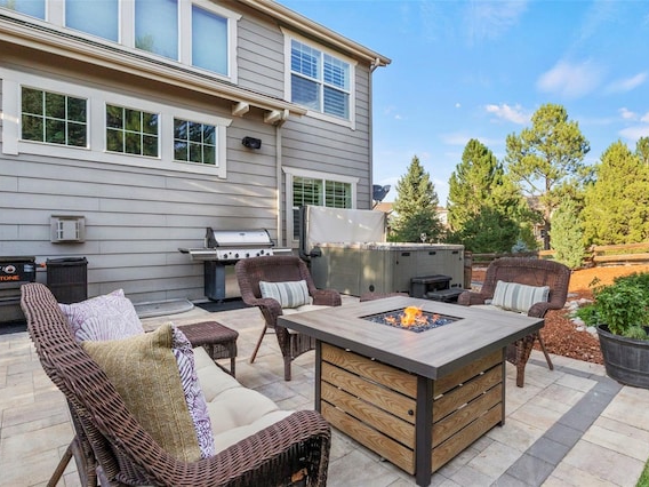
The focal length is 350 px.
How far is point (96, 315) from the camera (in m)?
1.55
